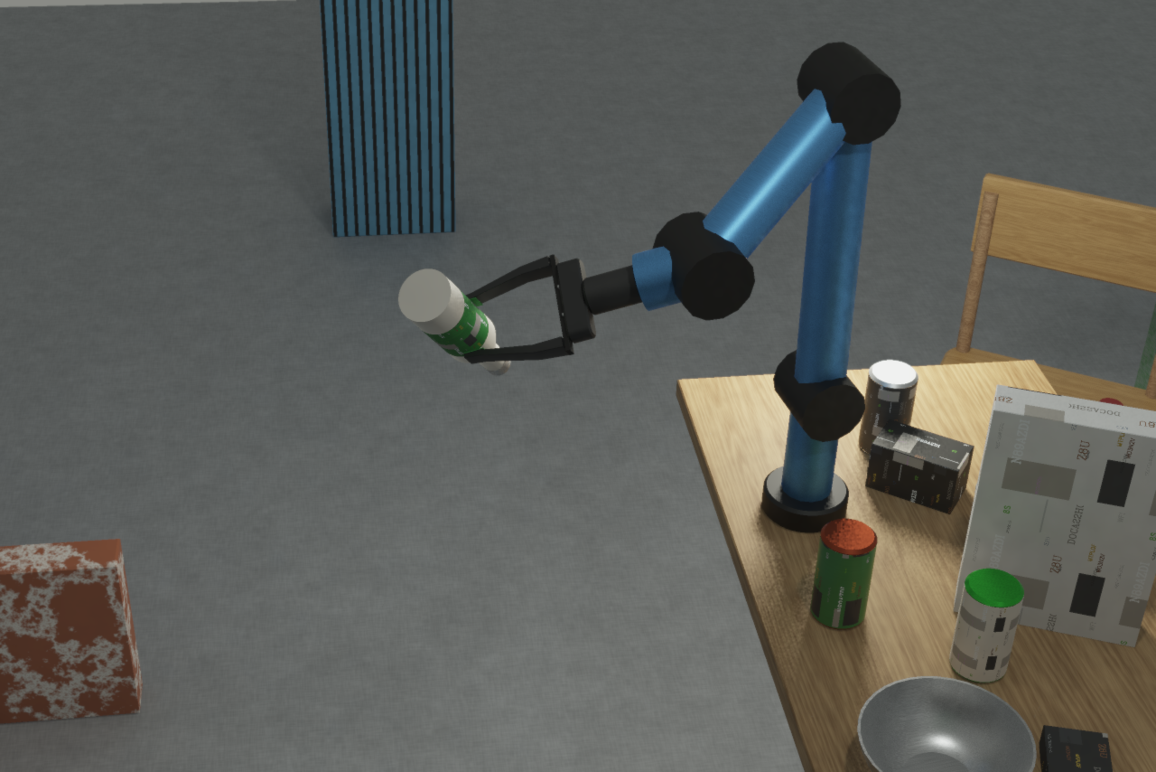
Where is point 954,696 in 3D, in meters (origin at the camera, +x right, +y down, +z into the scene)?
(0.413, 0.340, 1.849)

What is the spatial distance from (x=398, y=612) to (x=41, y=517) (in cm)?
84.3

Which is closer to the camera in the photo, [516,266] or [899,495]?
[899,495]

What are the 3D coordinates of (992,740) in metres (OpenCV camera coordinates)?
(0.448, 0.384, 1.825)

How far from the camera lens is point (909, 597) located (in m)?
2.057

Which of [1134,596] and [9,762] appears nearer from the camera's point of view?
[1134,596]

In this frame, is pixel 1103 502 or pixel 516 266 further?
pixel 516 266

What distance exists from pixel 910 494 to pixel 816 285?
38.2cm

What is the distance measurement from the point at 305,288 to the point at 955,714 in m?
2.932

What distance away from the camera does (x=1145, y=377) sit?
13.138 ft

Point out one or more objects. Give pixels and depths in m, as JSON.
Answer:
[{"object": "bottle", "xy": [448, 316], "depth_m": 1.785}]

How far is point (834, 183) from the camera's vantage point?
6.238 ft

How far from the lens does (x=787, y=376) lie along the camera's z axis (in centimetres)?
209.3

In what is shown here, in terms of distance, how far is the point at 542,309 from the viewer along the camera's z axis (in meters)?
4.428

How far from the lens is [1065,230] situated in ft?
10.615

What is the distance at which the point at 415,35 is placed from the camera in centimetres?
442.1

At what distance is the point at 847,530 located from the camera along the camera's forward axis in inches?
77.44

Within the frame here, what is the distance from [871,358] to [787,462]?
2.191 metres
